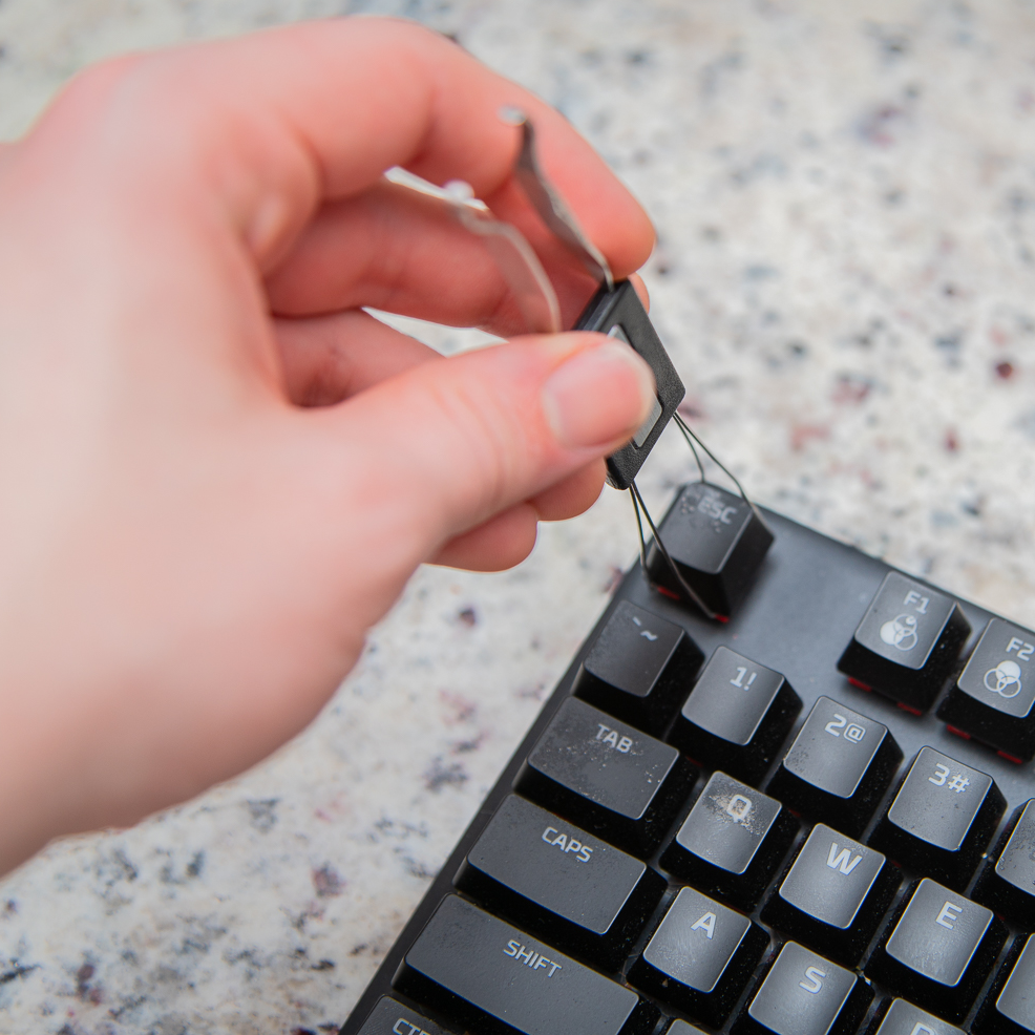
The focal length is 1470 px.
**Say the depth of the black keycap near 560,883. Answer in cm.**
approximately 22.3 cm

